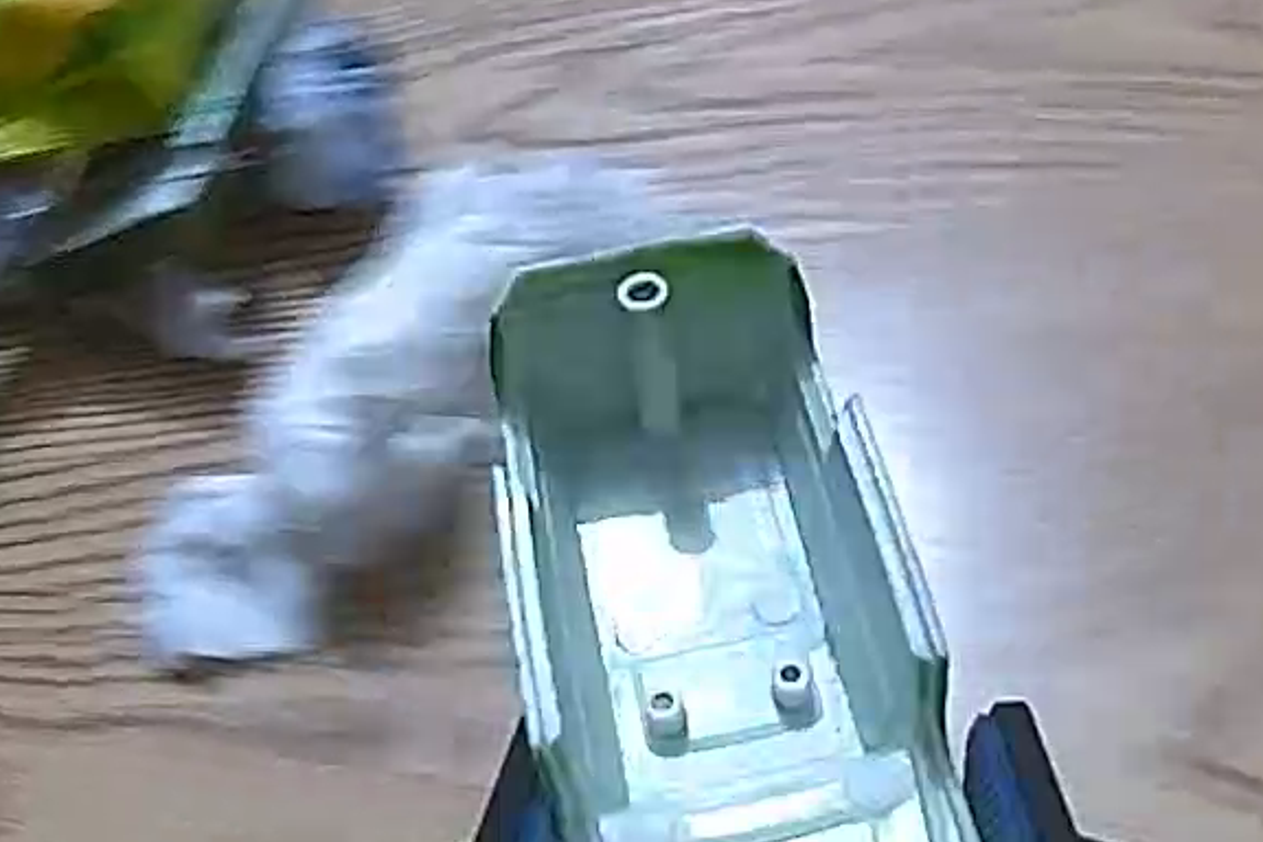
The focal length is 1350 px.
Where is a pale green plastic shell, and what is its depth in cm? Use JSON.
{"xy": [715, 654], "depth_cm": 11.7}
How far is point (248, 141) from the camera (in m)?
0.266
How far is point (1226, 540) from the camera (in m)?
0.218
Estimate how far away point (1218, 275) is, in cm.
25.5
